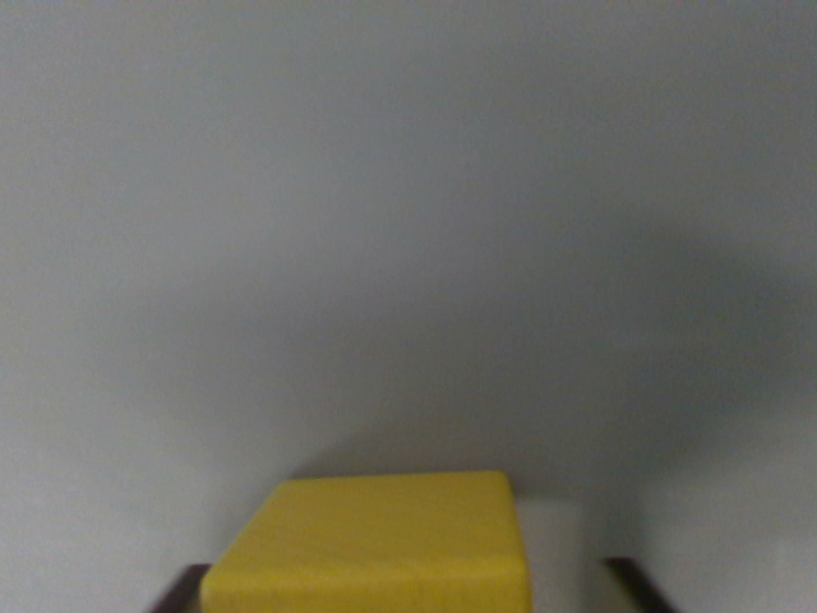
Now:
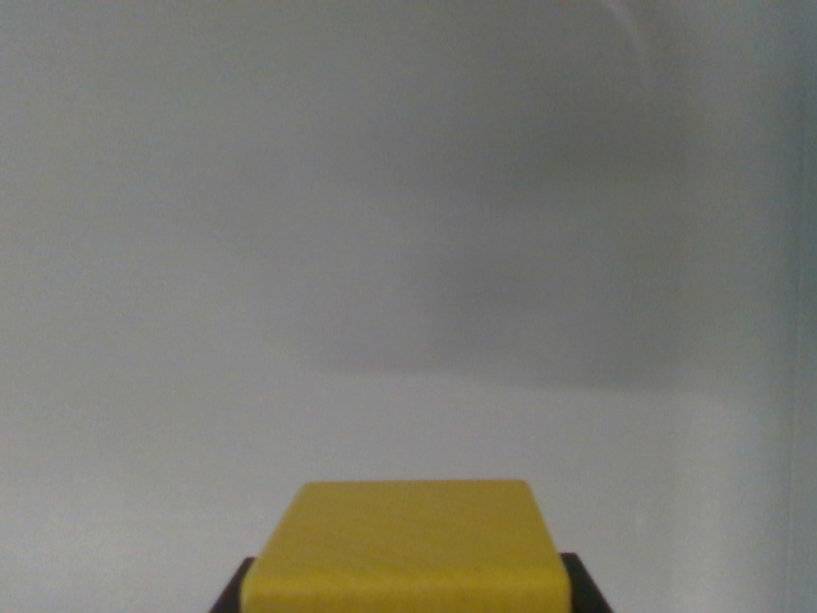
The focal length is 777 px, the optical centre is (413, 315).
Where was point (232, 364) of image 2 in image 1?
[115, 300]
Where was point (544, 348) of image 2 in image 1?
[627, 267]
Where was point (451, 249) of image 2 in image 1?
[473, 103]
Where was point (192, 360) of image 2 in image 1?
[48, 294]
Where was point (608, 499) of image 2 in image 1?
[730, 516]
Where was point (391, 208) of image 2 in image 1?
[372, 34]
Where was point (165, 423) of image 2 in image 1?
[8, 397]
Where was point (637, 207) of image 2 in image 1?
[787, 26]
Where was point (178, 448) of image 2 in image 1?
[30, 438]
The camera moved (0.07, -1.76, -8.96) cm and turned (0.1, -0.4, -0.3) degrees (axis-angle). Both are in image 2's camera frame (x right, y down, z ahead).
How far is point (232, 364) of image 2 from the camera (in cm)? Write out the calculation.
In image 1: (115, 300)
Lens distortion: small
With the camera's turn undone = (115, 300) rotated by (-0.1, 0.4, 0.3) degrees = (121, 300)
Parallax in x = 121 - 232 = -111 px
Pixels from centre = 121 - 413 = -292 px
Depth = (focal length · move right - pixels from centre · move ahead) / parallax = (777 · 0.07 - (-292) · (-8.96)) / (-111) = (54.39 - 2616.32) / (-111) = -2561.93 / (-111) = 23.1 cm
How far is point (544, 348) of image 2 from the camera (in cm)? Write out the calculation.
In image 1: (627, 267)
Lens distortion: small
With the camera's turn undone = (627, 267) rotated by (-0.1, 0.4, 0.3) degrees = (633, 269)
Parallax in x = 633 - 544 = 89 px
Pixels from centre = 633 - 413 = 220 px
Depth = (focal length · move right - pixels from centre · move ahead) / parallax = (777 · 0.07 - 220 · (-8.96)) / 89 = (54.39 - (-1971.2)) / 89 = 2025.59 / 89 = 22.8 cm
